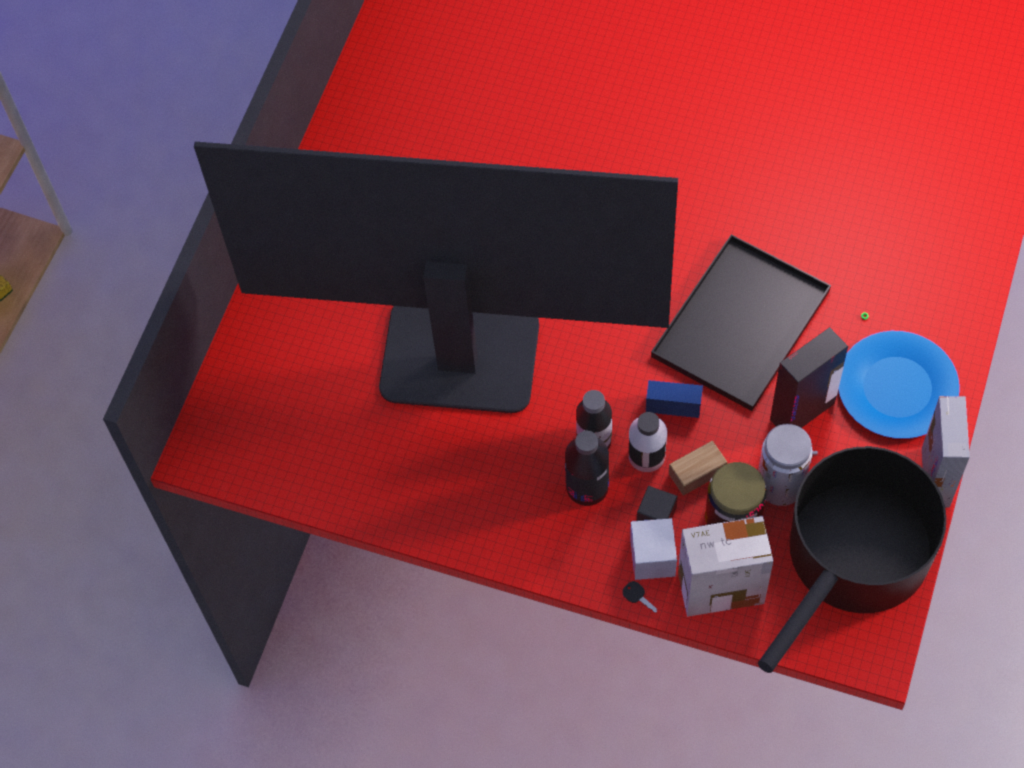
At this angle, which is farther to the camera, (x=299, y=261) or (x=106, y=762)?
(x=106, y=762)

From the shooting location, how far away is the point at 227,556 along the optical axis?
3.293 metres

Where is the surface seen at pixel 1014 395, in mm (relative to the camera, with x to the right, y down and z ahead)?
(971, 22, 3847)

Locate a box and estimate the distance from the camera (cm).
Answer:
[653, 549], 268.6 cm

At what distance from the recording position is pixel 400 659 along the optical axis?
3.654 metres

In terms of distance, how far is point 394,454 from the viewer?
2.833 m

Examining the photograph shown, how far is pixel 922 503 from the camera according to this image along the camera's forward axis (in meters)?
2.721

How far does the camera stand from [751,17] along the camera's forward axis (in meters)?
3.153

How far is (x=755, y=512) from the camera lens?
8.772ft

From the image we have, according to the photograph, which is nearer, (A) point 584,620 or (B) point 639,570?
(B) point 639,570

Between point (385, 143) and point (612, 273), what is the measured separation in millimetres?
599

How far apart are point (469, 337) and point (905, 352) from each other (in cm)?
63.2

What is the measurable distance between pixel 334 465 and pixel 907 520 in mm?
806

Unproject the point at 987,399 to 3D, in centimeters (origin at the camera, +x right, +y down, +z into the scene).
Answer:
(91.8, 3.0, 384.5)

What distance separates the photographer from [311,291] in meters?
2.765

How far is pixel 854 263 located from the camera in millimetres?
2944

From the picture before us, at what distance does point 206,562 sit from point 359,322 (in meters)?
0.528
